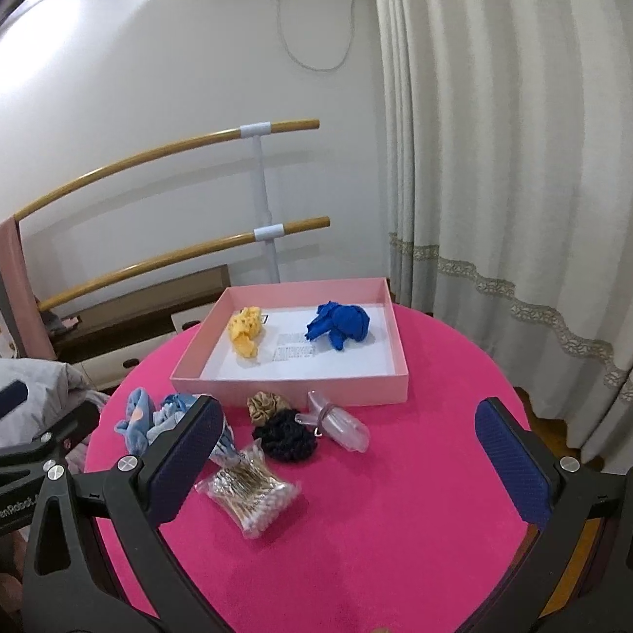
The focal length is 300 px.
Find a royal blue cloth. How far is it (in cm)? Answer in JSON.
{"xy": [344, 322], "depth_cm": 43.6}
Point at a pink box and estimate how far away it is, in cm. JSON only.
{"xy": [387, 387], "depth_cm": 32.5}
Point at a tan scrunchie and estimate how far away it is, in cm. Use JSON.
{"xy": [262, 405], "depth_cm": 31.0}
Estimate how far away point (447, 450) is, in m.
0.279
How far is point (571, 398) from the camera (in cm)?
89.8
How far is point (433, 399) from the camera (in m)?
0.341
